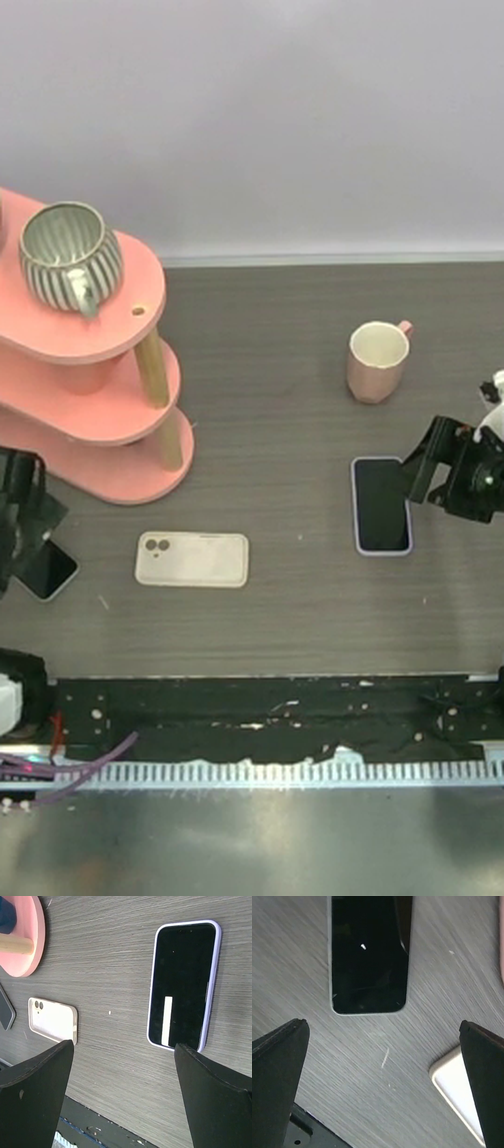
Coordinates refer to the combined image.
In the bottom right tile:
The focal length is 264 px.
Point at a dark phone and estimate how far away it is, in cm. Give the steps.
Pixel: (371, 923)
Opposite edges: (328, 923), (410, 923)
Size in the image = 410 - 328 = 82 px
Actual size: about 6.9 cm
Depth = focal length * actual size / size in the image = 264 * 6.9 / 82 = 22.2 cm
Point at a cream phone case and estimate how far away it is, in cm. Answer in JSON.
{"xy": [456, 1091], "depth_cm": 30.1}
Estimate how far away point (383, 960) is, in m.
0.23
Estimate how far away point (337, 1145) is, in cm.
29.4
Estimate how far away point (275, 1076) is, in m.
0.10
